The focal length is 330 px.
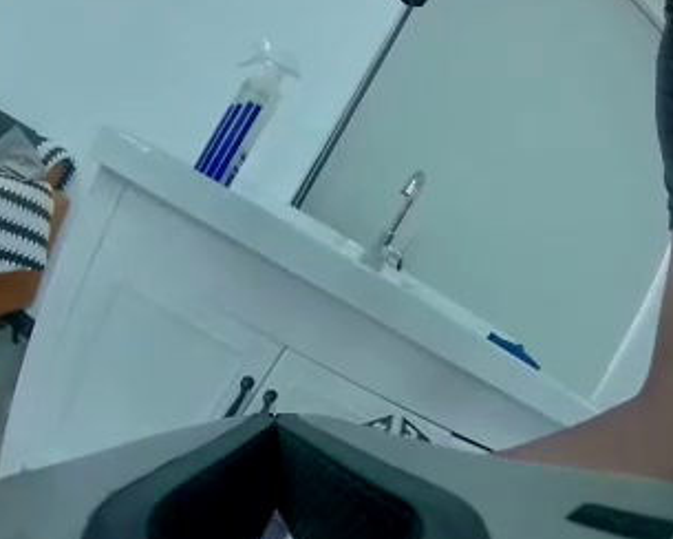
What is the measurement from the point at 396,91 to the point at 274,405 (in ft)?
3.258

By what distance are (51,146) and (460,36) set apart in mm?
1360

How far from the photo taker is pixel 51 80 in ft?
2.302

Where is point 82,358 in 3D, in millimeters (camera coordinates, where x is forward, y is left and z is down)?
(390, 363, 138)

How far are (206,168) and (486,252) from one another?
3.263ft

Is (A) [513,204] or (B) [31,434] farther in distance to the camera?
(A) [513,204]

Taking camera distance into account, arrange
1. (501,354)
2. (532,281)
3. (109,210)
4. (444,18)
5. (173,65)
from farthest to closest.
(532,281)
(444,18)
(173,65)
(501,354)
(109,210)

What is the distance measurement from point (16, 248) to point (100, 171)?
476mm

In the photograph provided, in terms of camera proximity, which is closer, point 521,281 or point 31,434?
point 31,434

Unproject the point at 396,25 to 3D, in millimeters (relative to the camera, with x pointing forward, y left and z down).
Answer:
(970, -229, -802)

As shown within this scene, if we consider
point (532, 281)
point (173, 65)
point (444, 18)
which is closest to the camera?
point (173, 65)

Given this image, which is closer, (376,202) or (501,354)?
(501,354)

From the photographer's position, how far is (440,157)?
3.474 feet

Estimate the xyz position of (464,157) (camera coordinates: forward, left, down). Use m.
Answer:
(1.068, -0.430, -0.360)

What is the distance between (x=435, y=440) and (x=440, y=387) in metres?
0.099

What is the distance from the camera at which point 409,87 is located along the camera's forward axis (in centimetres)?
101.5

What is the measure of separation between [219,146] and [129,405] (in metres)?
0.401

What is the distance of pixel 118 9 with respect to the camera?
701 mm

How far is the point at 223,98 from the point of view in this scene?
0.790m

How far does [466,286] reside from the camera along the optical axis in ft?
3.733

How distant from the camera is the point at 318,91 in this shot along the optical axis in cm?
81.8

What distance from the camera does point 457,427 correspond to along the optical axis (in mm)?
482

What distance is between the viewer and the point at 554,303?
1.203 meters
